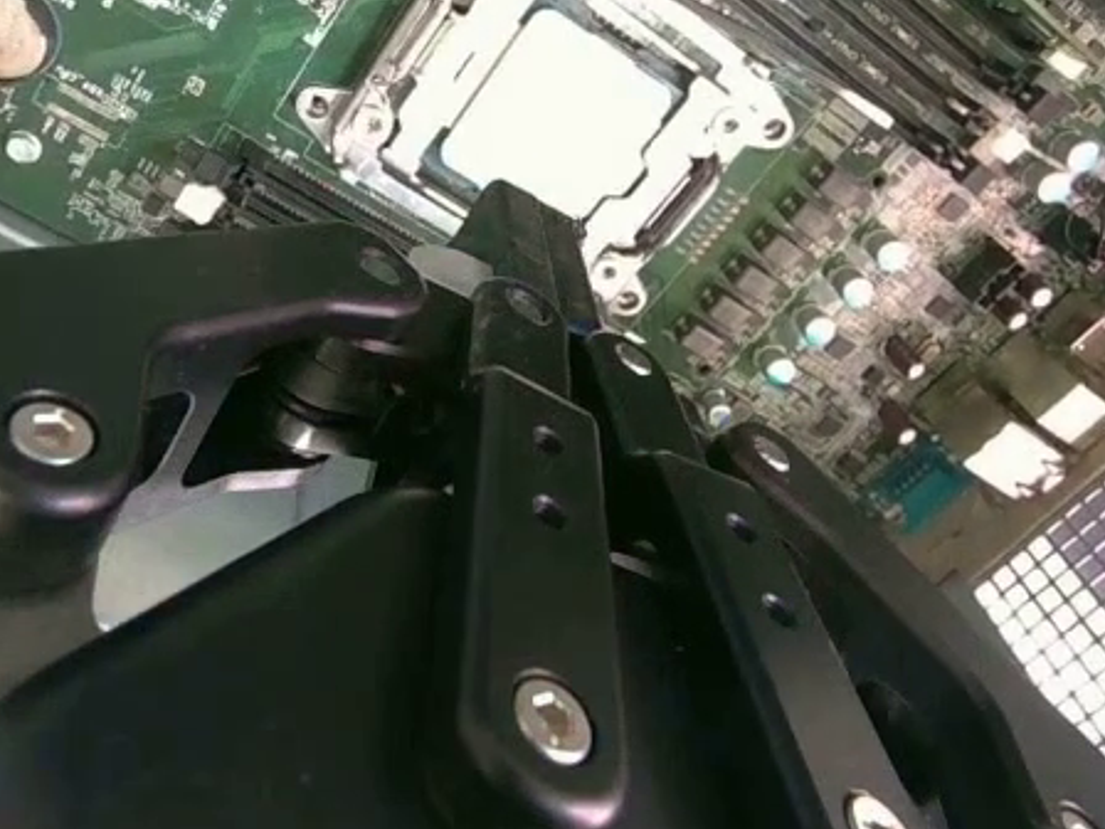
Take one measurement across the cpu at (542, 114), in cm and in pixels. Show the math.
Actual size: about 4.3 cm
Endpoints: (488, 76), (634, 177)
Size in pixels = sqrt((634 - 488)^2 + (177 - 76)^2) = 178 px
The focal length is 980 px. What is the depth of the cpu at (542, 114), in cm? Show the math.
Distance = focal length * actual size / size in pixels = 980 * 4.3 / 178 = 23.7 cm
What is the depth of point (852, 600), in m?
0.106
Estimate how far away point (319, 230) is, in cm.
11.7
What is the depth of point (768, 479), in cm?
11.7
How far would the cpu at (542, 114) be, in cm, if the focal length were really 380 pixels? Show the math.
Distance = focal length * actual size / size in pixels = 380 * 4.3 / 178 = 9.2 cm
